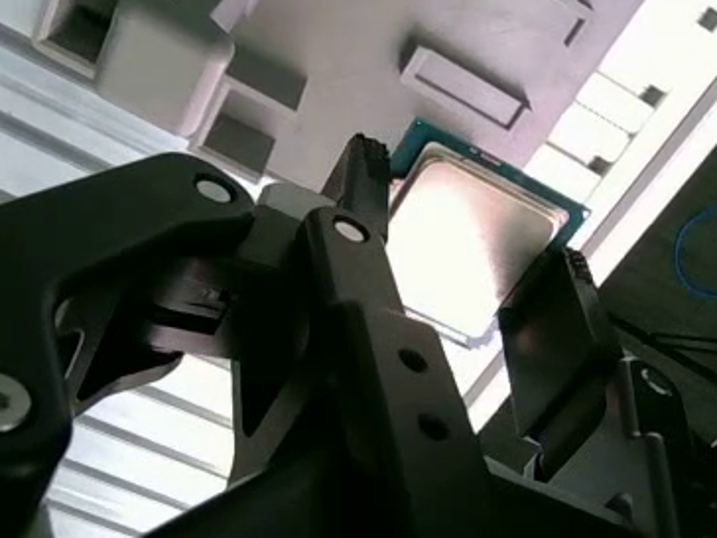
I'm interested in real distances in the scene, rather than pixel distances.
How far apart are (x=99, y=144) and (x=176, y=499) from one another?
0.781ft

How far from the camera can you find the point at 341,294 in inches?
3.77

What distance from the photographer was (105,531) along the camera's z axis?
516 millimetres

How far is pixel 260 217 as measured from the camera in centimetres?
11.6

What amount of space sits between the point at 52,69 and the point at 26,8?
0.089ft

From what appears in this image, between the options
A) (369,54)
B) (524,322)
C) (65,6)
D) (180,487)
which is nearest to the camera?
(524,322)

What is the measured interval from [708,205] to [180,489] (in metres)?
1.097

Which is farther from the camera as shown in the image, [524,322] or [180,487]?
[180,487]

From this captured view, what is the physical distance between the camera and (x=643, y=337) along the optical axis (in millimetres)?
1348

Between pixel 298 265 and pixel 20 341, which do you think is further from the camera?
pixel 298 265

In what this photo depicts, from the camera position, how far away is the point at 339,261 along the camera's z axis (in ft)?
0.336

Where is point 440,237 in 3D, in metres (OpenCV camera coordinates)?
(0.015, -0.006, 0.143)

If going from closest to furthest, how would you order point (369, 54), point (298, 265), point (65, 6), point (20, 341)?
point (20, 341) < point (298, 265) < point (65, 6) < point (369, 54)

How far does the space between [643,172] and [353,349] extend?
32.3cm

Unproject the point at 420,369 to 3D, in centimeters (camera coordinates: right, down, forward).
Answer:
(0.7, 1.1, 8.8)

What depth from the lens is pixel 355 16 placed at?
0.331 meters

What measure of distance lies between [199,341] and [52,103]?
0.295 metres

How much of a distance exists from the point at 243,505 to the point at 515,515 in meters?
0.030

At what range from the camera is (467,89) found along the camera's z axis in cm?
33.8

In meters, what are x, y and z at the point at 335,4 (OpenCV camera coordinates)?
(-0.009, -0.111, 0.330)

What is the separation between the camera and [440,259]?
0.479 feet

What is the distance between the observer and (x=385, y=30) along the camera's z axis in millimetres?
334

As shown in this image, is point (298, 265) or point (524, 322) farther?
point (524, 322)
